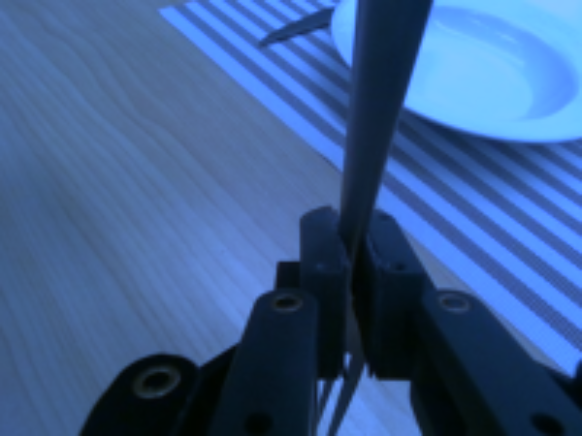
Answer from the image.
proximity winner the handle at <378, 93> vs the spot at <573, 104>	handle at <378, 93>
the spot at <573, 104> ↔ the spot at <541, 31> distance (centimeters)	9.5
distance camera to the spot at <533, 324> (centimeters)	19.2
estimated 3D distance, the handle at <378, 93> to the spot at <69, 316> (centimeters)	18.2
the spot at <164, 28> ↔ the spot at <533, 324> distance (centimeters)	34.4
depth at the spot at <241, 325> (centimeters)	18.5
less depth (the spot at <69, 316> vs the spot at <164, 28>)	spot at <69, 316>
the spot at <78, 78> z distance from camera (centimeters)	29.0
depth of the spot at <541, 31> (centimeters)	31.3
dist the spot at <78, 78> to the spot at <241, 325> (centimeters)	22.5
